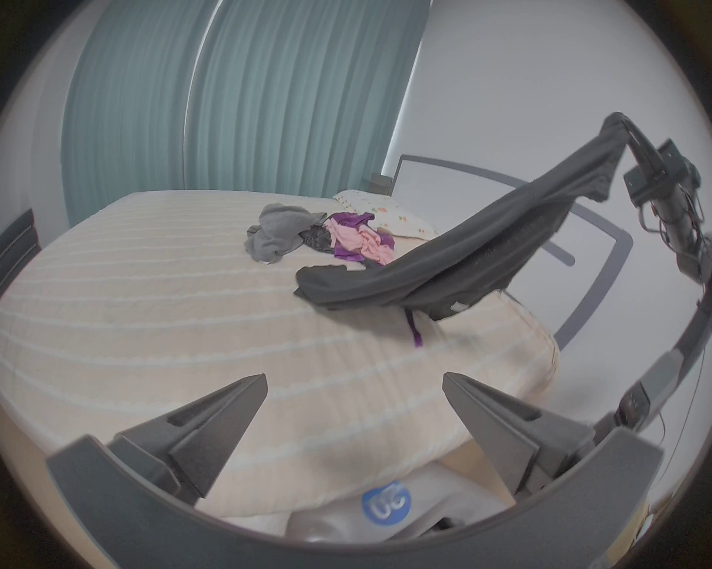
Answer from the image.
need distance pixel (227, 146) to pixel (474, 156)
Give it in centimeters. Approximately 168.0 cm.
need distance pixel (377, 158) to pixel (376, 385)
Give it in centimeters. Approximately 185.1 cm.
need distance pixel (341, 396) to pixel (218, 350)
Give it in centimeters. Approximately 20.3 cm.
What distance is pixel (341, 396) from the camera at, in centimeters? Its depth is about 25.1 cm.
